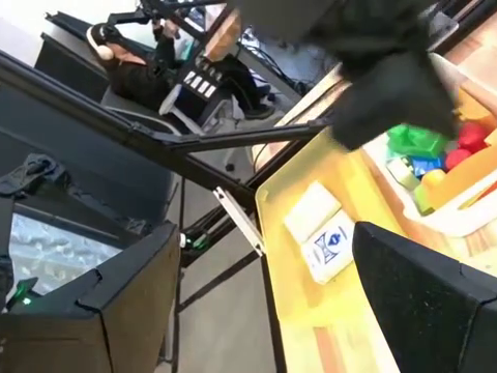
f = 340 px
Estimate the straight-line distance from the gripper tips to the orange block at [486, 161]. Measure in centimetres. Leave out the unit. Answer: 30.1
